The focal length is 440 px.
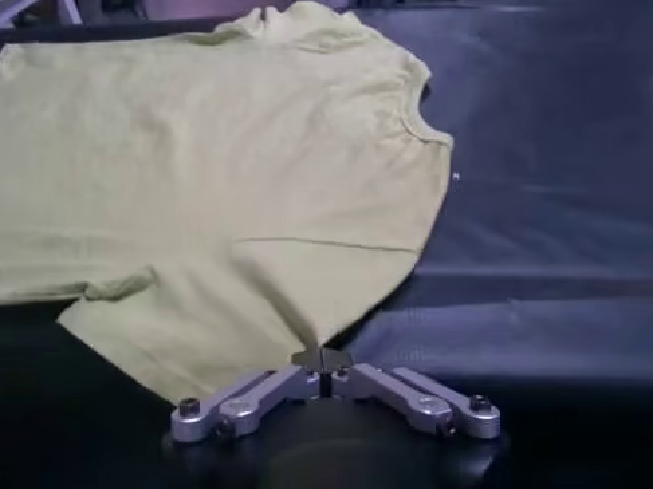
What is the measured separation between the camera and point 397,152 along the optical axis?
1.250 feet

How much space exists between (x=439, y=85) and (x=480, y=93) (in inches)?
1.64

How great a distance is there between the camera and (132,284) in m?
0.29

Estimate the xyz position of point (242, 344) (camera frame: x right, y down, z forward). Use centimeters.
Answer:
(-5.1, 6.0, 26.1)

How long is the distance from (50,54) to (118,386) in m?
0.53

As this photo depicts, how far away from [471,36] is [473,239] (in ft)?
1.07

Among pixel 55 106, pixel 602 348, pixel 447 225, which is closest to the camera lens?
pixel 602 348

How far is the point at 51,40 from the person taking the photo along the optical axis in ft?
2.00

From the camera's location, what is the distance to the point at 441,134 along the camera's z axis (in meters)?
0.39

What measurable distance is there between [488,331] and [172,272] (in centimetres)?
20.6

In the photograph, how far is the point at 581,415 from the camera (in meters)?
0.23

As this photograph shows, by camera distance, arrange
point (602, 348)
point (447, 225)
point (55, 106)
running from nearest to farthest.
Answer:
point (602, 348) < point (447, 225) < point (55, 106)

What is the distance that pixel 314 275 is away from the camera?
0.960 feet

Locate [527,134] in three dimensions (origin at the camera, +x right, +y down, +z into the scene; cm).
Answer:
(17.3, -9.5, 39.3)

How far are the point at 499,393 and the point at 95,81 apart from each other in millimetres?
531

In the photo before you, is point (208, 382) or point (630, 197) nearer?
point (208, 382)

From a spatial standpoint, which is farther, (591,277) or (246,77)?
(246,77)

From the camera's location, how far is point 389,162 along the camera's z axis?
37.1 centimetres

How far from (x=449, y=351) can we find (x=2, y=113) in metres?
0.53

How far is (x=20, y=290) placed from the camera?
0.30m

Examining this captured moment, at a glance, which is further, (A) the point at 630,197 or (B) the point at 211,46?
(B) the point at 211,46

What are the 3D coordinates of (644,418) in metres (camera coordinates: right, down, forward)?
(0.159, 0.087, 0.228)

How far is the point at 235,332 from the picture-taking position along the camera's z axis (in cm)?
26.6
